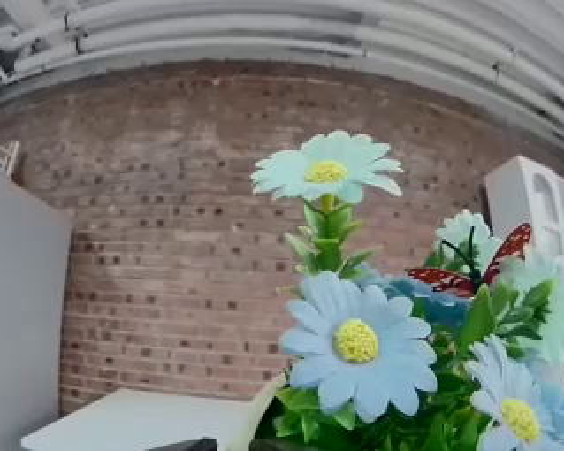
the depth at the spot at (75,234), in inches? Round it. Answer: 43 inches
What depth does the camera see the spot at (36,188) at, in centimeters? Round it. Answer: 114 centimeters
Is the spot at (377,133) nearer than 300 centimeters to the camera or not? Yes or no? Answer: Yes
